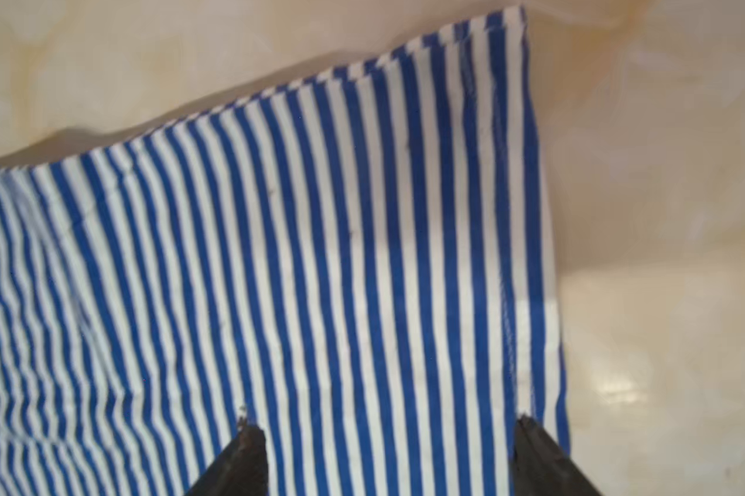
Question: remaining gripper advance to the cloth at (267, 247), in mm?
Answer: 63

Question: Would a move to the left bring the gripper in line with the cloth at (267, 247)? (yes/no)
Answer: yes

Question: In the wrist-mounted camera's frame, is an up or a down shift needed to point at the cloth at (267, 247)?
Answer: up

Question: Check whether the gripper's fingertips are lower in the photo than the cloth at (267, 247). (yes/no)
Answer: yes

